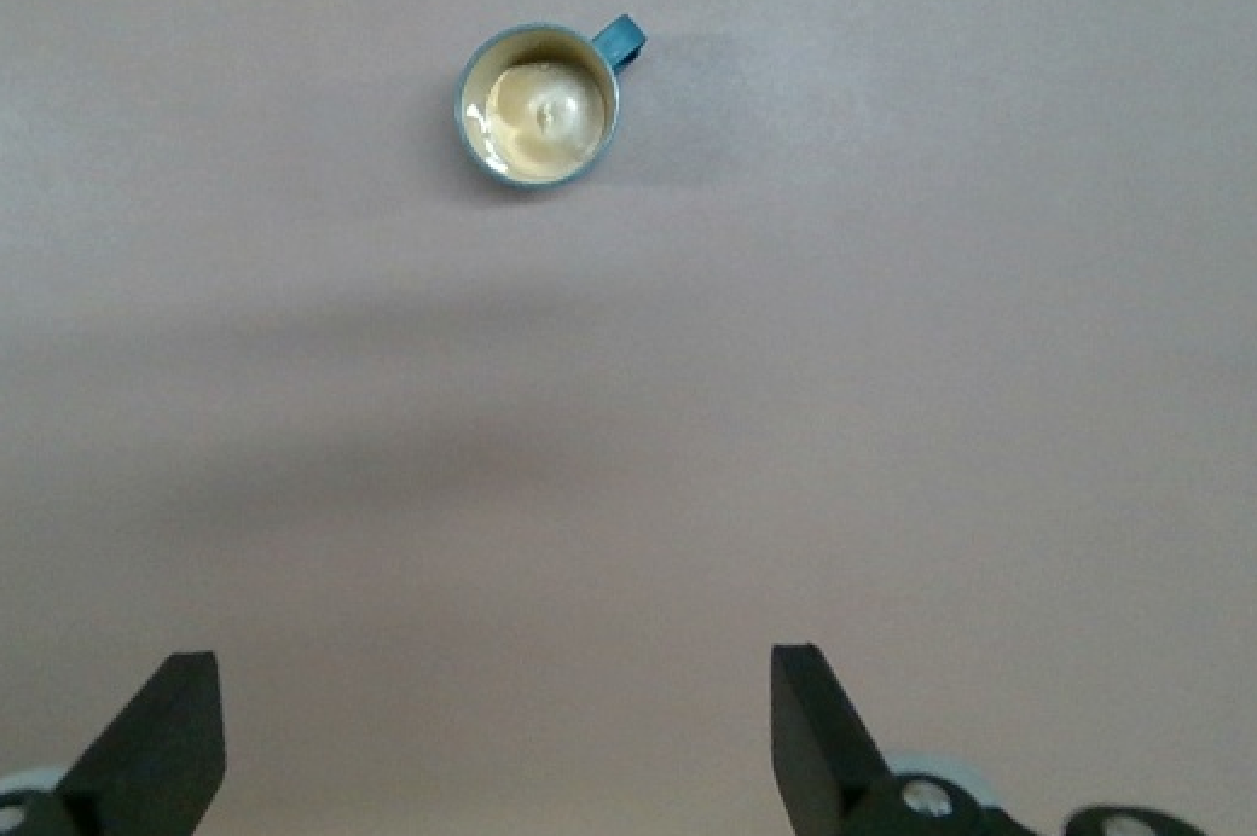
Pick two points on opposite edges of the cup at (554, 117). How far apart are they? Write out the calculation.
Actual size ≈ 9.4 cm
Endpoints: (546, 25), (560, 181)
Size in pixels = √((560 − 546)² + (181 − 25)²) = 157 px
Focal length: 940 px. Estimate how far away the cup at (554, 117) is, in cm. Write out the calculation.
Depth = focal length × actual size ÷ size in pixels = 940 × 9.4 ÷ 157 = 56.3 cm
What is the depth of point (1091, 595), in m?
0.599
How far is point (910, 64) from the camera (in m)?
0.554
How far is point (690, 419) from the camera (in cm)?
59.1
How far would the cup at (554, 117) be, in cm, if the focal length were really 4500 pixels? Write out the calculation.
Depth = focal length × actual size ÷ size in pixels = 4500 × 9.4 ÷ 157 = 269.4 cm
